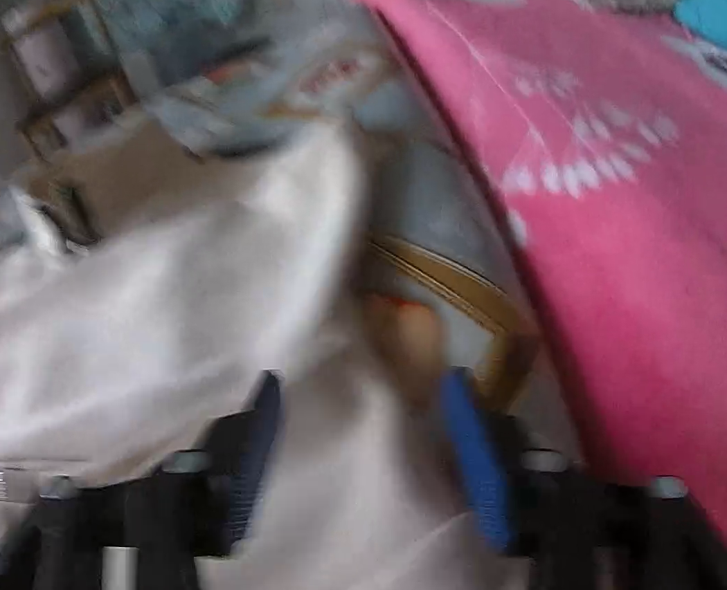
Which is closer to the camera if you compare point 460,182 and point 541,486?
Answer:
point 541,486
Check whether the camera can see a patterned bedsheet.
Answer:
Yes
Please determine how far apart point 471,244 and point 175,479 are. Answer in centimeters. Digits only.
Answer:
18.6
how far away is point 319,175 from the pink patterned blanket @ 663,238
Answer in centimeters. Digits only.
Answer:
20.7
